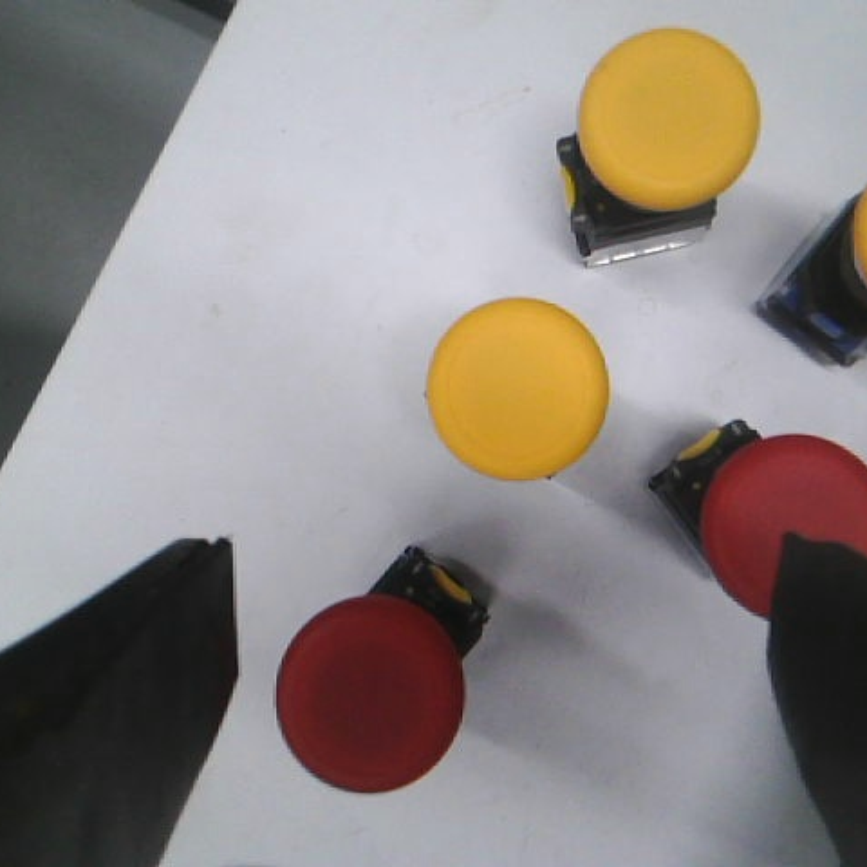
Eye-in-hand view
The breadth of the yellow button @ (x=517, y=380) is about 38 mm.
